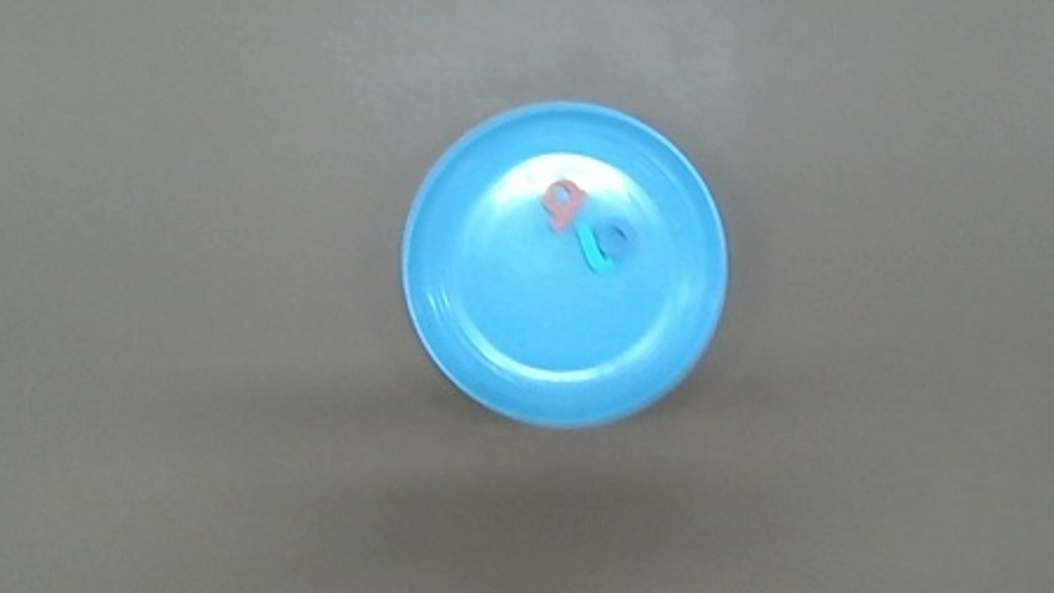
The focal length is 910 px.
Work out how far the blue plate at (511, 338) is from the camera's viewpoint. [cm] Reply in plain English. Measured from the camera, the blue plate at (511, 338) is 57.3 cm away.
Judging by the image, how wide do you think the blue plate at (511, 338) is (cm)? Reply in plain English. The real-world width of the blue plate at (511, 338) is close to 20.2 cm.
